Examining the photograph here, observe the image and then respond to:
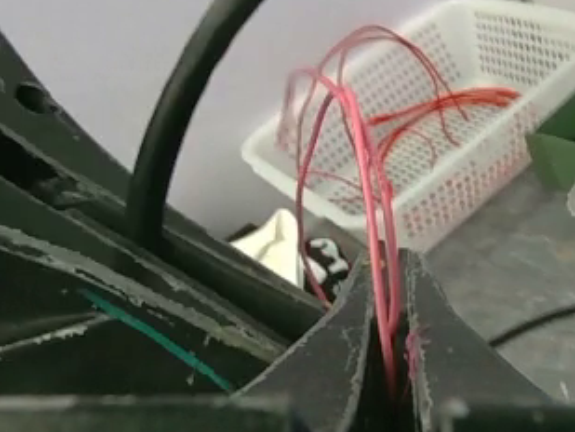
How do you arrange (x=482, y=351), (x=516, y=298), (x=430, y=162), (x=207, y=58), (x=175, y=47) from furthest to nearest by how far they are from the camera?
1. (x=430, y=162)
2. (x=175, y=47)
3. (x=516, y=298)
4. (x=207, y=58)
5. (x=482, y=351)

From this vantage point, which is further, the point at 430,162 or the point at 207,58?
the point at 430,162

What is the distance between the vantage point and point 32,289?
138 mm

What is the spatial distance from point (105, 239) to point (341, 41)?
740 millimetres

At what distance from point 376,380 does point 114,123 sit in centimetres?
70.0

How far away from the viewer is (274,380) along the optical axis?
0.09m

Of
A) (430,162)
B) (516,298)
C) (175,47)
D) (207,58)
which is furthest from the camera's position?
(430,162)

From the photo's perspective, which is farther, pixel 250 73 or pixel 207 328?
pixel 250 73

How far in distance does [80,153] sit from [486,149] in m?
0.56

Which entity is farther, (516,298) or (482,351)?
(516,298)

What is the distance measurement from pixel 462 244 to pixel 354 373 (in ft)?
2.08

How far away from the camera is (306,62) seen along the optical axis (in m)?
0.83

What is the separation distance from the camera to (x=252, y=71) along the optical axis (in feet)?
2.63

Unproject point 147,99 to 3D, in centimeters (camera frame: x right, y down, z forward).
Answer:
(-13.9, -11.9, 76.0)

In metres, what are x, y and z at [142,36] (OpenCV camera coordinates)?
(-0.140, -0.177, 0.733)

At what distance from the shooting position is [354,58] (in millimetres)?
851

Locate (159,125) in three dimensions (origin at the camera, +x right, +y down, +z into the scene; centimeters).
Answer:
(-2.1, -1.5, 12.3)

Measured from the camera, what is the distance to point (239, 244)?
2.518 ft

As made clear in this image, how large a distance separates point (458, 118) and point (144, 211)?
759 millimetres

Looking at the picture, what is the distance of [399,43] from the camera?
85.7cm

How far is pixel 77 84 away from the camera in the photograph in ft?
2.37

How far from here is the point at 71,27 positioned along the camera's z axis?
2.298ft
